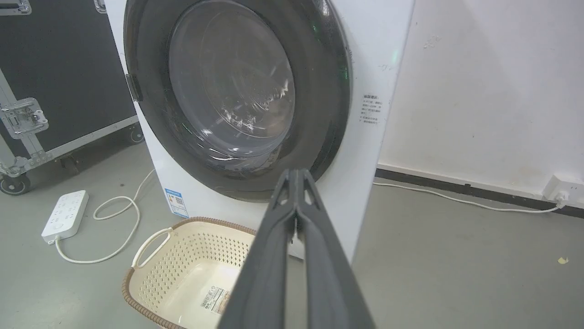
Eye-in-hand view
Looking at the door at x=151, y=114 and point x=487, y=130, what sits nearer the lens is the door at x=151, y=114.
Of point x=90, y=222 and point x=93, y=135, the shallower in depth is point x=90, y=222.
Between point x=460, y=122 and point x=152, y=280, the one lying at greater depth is point x=460, y=122.
